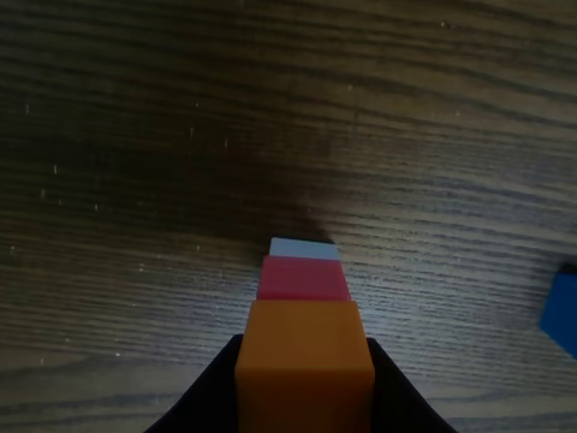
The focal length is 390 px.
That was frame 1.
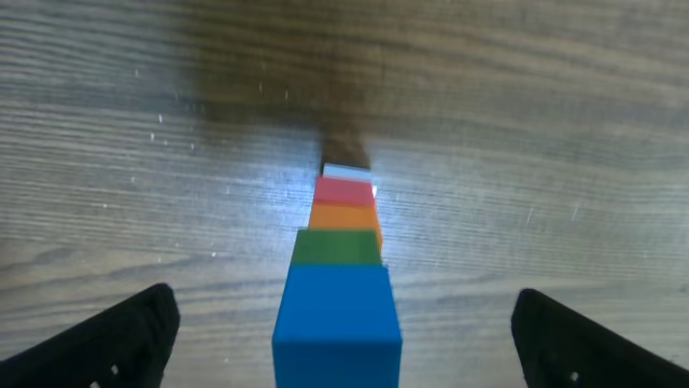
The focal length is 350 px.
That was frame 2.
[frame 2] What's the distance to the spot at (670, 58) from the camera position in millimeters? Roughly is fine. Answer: Approximately 176 millimeters.
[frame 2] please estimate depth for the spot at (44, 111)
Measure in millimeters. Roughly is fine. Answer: Approximately 177 millimeters.
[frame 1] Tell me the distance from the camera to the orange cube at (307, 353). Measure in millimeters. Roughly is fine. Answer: Approximately 78 millimeters.
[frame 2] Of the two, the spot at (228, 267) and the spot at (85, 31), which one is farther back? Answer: The spot at (228, 267).
